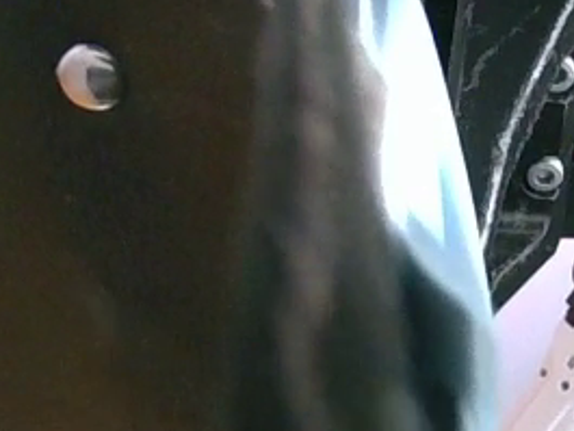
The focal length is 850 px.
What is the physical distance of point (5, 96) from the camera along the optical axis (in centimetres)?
8.0

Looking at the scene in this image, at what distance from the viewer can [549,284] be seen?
0.809m

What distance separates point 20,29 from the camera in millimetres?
77

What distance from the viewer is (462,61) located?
131 mm

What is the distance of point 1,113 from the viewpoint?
81 mm

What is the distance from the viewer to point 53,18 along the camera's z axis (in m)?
0.076

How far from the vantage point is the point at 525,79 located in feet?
0.419

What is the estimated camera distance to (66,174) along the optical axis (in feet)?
0.270

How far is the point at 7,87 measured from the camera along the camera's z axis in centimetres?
7.9
